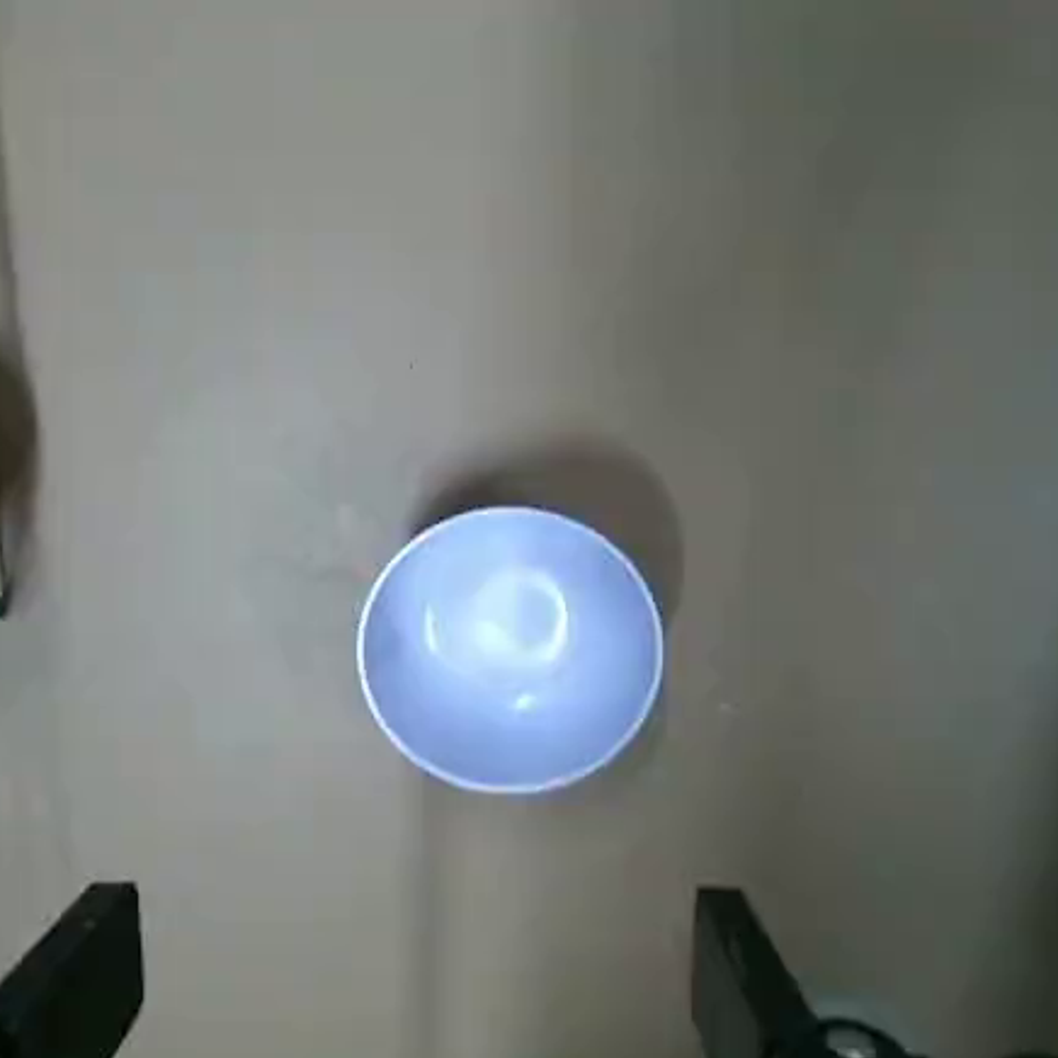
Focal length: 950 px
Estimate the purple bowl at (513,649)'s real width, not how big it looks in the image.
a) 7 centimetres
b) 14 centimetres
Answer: b) 14 centimetres
